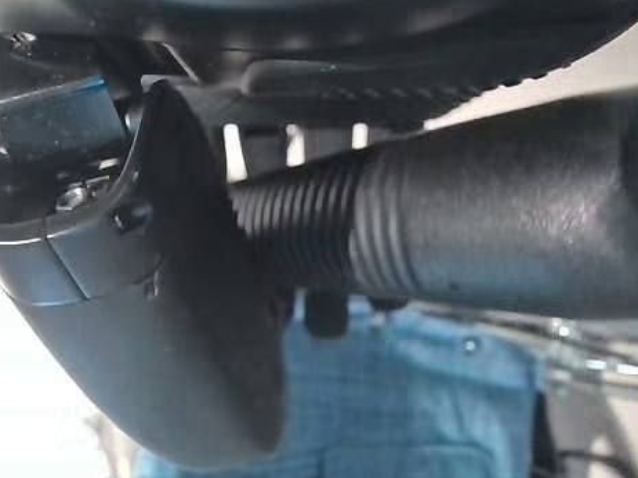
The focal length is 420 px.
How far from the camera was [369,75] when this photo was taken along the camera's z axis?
7.8 cm

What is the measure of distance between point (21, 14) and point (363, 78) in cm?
5.3

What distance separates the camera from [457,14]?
0.066 metres

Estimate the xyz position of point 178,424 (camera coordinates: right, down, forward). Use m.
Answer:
(-0.029, 0.039, 0.082)

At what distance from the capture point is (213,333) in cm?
7.9

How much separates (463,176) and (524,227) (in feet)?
0.052

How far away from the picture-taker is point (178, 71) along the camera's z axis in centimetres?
6.9

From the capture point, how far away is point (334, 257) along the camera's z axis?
98mm

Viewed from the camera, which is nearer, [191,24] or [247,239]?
[191,24]

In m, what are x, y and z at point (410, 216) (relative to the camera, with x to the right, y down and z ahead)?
(0.018, -0.004, 0.087)

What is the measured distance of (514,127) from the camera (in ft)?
0.273

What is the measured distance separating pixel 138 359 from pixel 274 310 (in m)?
0.044

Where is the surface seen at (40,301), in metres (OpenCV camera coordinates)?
(-0.040, 0.009, 0.056)

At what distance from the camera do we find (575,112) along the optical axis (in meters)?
0.076

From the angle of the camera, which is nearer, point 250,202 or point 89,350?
point 89,350

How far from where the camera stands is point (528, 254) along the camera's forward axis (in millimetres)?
68

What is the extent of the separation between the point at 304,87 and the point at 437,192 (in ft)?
0.106

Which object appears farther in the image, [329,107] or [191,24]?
[329,107]

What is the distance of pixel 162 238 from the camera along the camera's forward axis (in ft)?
0.205

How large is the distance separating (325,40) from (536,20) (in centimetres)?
3.2
